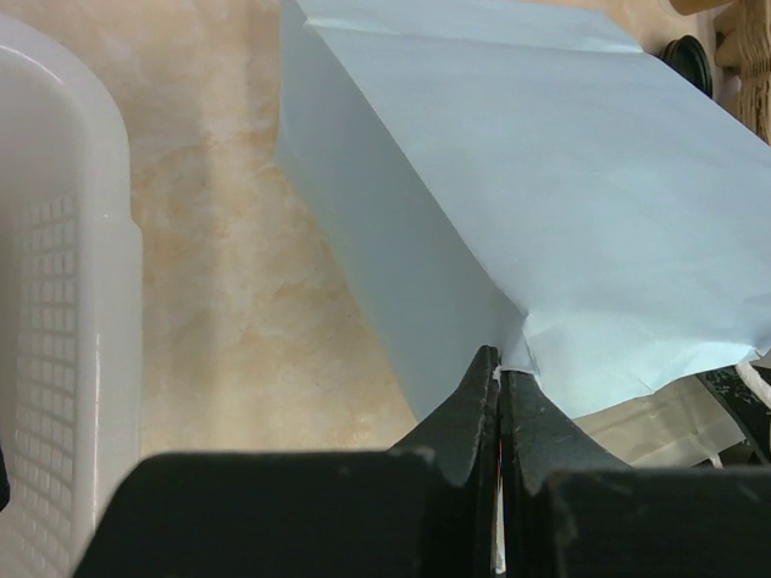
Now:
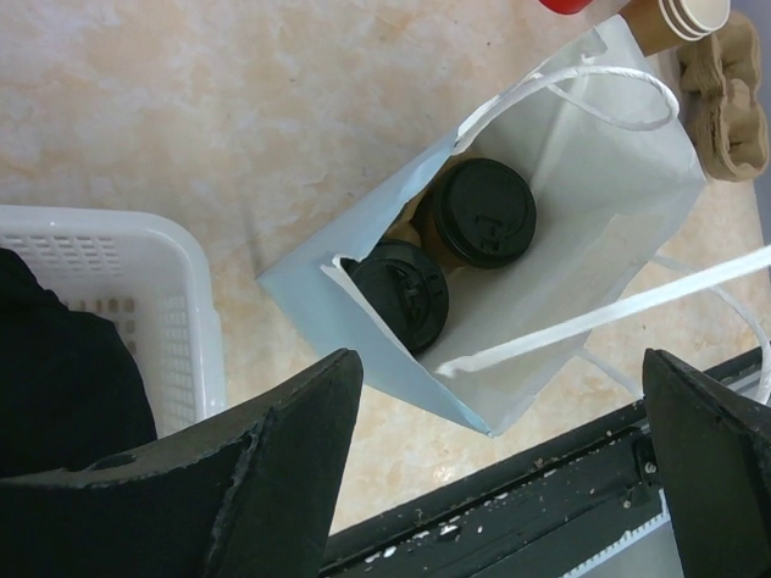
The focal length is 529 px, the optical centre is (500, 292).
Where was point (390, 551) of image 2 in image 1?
out of view
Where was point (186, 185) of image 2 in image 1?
[94, 37]
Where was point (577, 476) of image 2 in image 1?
hidden
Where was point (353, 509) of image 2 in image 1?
hidden
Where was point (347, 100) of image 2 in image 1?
out of view
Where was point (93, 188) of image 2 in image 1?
out of view
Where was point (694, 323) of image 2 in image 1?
hidden
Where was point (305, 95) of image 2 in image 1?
out of view
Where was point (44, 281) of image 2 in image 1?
out of view
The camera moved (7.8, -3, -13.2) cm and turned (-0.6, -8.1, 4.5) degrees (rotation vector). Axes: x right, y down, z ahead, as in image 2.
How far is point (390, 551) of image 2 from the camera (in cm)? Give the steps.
In image 1: out of view, so can't triangulate
Estimated depth ≈ 48.5 cm
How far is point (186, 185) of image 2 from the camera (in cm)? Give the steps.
In image 1: (94, 37)
Lens distortion: small
Without the rotation = (94, 37) rotated by (0.6, 8.1, -4.5) degrees = (184, 81)
Shift in y = 81 - 185 = -104 px
Pixels from centre = 81 - 292 = -211 px
Depth = (focal length * move down - pixels from centre * move ahead) / shift = (529 * (-3) - (-211) * (-13.2)) / (-104) = (-1587 - 2785.2) / (-104) = -4372.2 / (-104) = 42.0 cm
